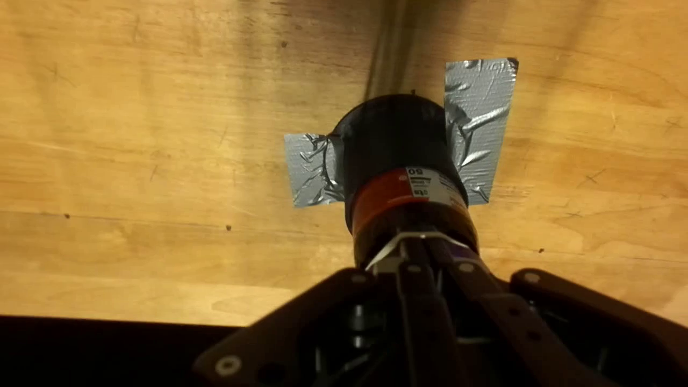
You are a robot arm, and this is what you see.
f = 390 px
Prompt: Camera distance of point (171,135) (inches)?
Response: Maybe 11.5 in.

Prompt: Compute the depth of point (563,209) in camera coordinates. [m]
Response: Its depth is about 0.349 m.

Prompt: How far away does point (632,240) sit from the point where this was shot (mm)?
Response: About 374 mm.

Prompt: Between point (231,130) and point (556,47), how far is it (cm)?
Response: roughly 23.1 cm

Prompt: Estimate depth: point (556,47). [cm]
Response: About 26.0 cm.

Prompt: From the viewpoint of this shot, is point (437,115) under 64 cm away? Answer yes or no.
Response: yes

